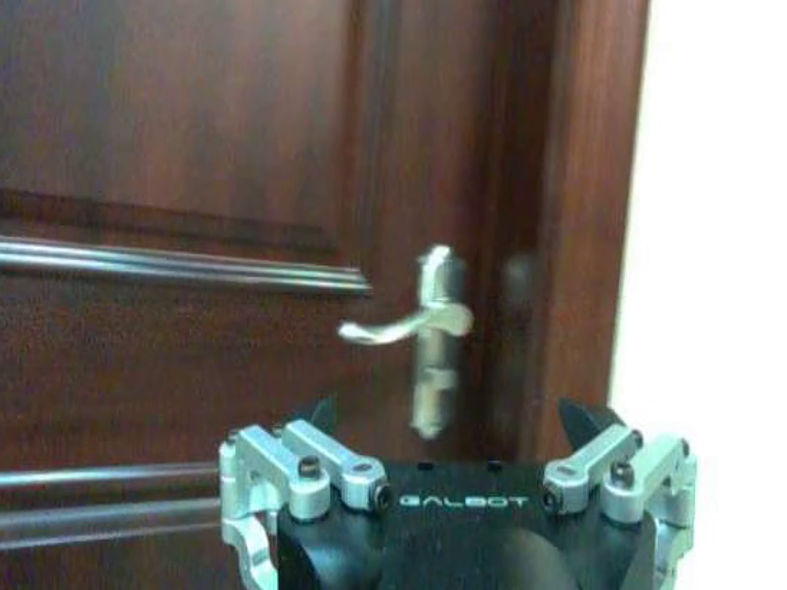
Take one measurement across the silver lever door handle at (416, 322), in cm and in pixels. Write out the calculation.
Physical size ≈ 13.4 cm
Opposite edges: (338, 331), (472, 317)
Apparent size = √((472 − 338)² + (331 − 317)²) = 135 px
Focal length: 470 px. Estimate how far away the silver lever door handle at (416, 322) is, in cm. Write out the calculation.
Distance = focal length × physical size ÷ apparent size = 470 × 13.4 ÷ 135 = 46.7 cm
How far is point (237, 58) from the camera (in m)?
0.442
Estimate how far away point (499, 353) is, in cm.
47.8
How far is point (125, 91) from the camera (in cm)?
41.6
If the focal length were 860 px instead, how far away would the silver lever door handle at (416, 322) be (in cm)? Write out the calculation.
Distance = focal length × physical size ÷ apparent size = 860 × 13.4 ÷ 135 = 85.4 cm
